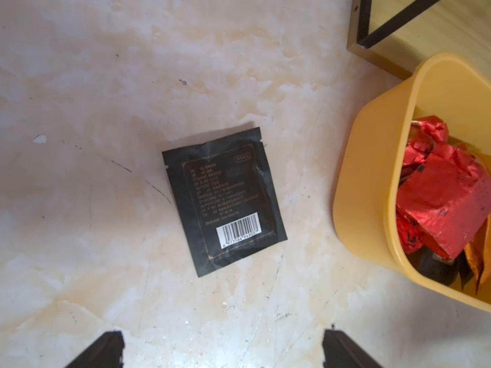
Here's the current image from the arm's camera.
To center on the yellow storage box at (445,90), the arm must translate right.
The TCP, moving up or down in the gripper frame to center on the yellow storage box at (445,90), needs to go 3.2 inches up.
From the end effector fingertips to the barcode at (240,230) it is 3.8 inches.
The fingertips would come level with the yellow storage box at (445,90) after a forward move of 6.1 inches.
